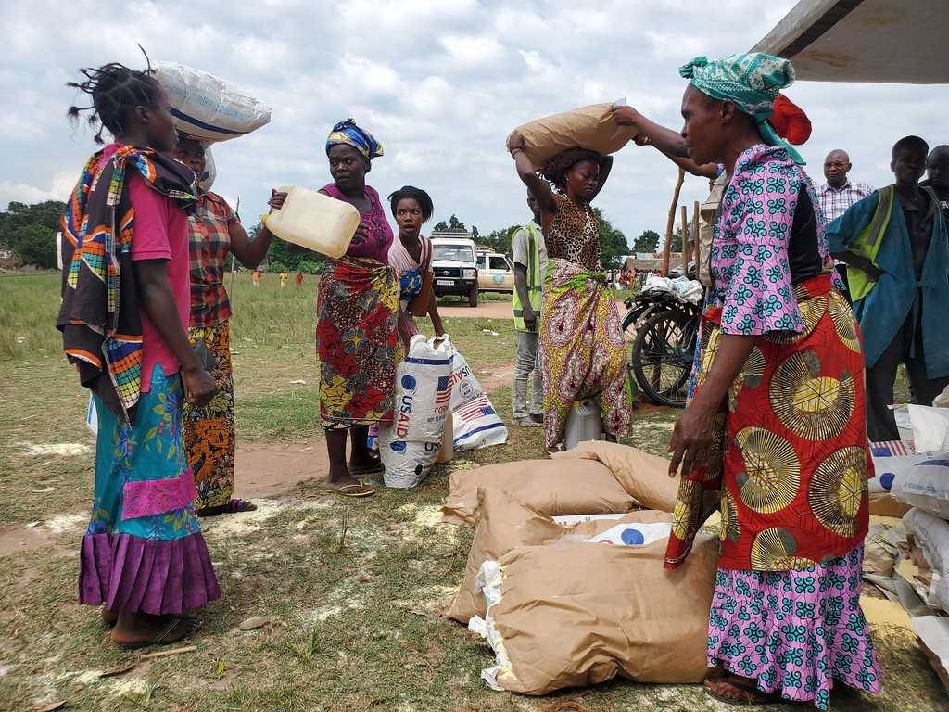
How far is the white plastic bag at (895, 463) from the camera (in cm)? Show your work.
Opposite edges: (871, 454), (932, 454)
Actual size ≈ 28.4 cm
Size in pixels = 932 - 871 = 61 px
Focal length ≈ 680 px
Distance = focal length · actual size / size in pixels = 680 · 28.4 / 61 = 316.6 cm
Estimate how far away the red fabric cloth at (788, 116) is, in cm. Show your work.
Opposite edges: (772, 106), (810, 137)
Actual size ≈ 18.0 cm
Size in pixels = √((810 - 772)² + (137 - 106)²) = 49 px
Distance = focal length · actual size / size in pixels = 680 · 18.0 / 49 = 249.8 cm
